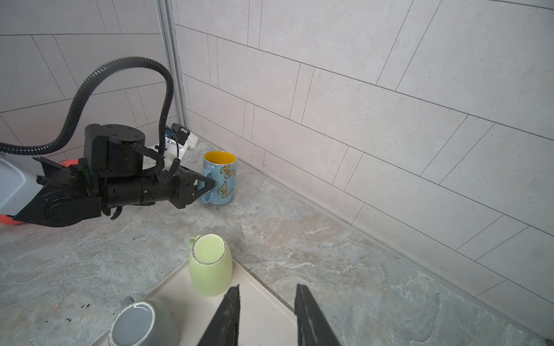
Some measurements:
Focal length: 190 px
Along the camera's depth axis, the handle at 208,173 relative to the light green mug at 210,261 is farther.
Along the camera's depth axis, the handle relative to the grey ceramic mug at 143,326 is farther.
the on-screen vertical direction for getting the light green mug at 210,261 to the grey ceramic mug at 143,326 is down
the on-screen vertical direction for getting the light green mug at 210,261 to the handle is up
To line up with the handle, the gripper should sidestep left.
